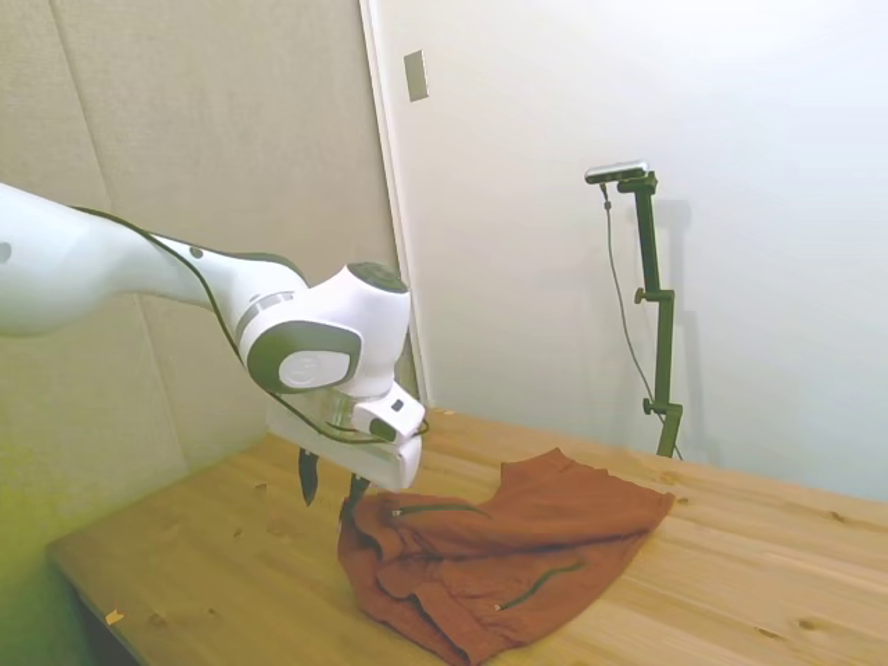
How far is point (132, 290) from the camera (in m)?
0.514
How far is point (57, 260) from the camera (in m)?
0.376
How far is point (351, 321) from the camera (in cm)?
53.5
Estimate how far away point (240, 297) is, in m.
0.546
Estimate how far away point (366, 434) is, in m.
0.615
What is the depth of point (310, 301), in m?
0.520
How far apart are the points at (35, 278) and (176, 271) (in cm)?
16.5
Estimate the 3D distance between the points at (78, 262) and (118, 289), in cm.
10.9
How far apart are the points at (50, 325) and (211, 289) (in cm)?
17.6
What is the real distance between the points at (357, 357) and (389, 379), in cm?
7.1
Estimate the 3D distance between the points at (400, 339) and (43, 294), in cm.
30.7
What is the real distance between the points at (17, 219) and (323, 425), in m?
0.370
